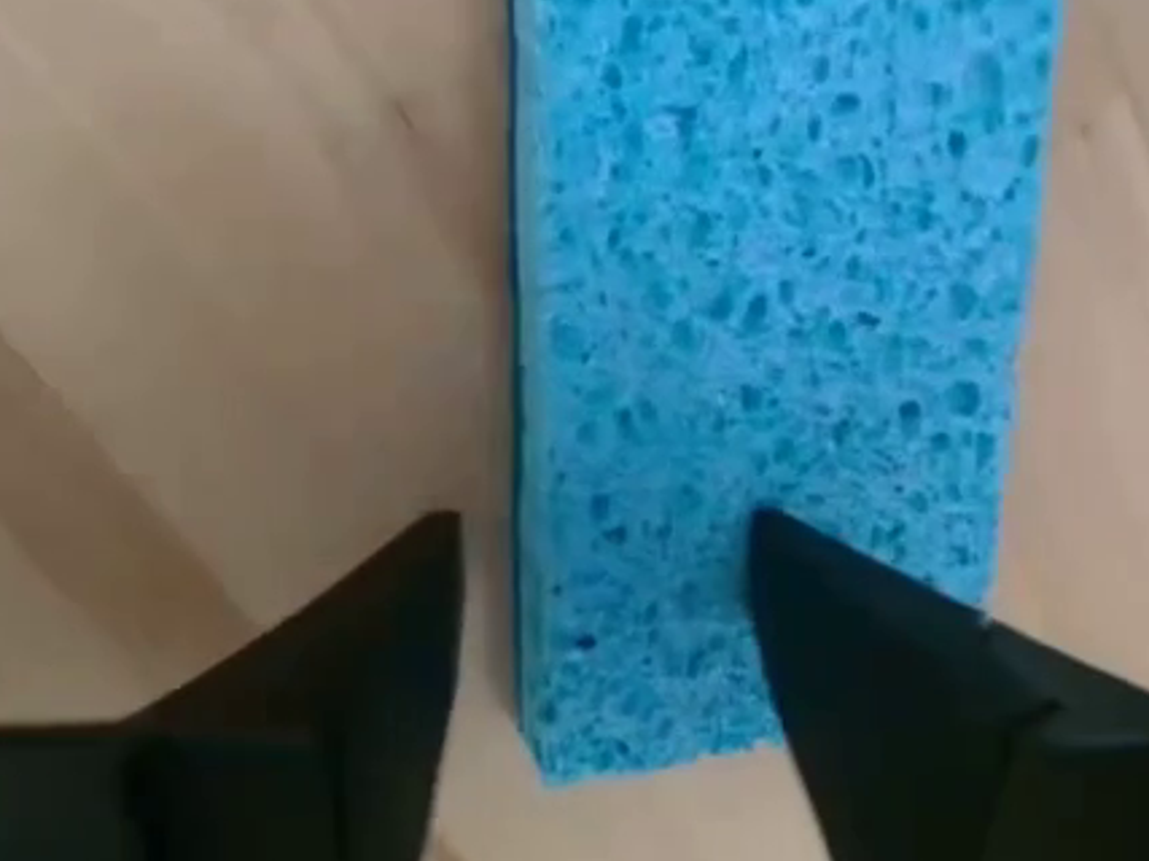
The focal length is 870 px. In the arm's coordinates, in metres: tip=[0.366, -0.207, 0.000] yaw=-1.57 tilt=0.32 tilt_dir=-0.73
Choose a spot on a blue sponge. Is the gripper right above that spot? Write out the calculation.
Blue sponge: at (784, 238)
Spot straight below the gripper: (612, 559)
Offset right in the image ≈ 0.017 m
Offset up in the image ≈ 0.039 m
Image right, in the arm's axes = (cos(yaw), sin(yaw)) = (cos(-1.57), sin(-1.57)) = (0.001, -1.000)
Image up, in the arm's axes = (-sin(yaw), cos(yaw)) = (1.000, 0.001)
Move = offset right × image right + offset up × image up = 0.017 × (0.001, -1.000) + 0.039 × (1.000, 0.001) = (0.039, -0.017) m
Target = tip + move = (0.366, -0.207) + (0.039, -0.017) = (0.405, -0.224) m
Length of the move = √(0.039² + (-0.017)²) = 0.043 m
Lined up (within 0.02 m)? 0.043 ≥ 0.02, so no
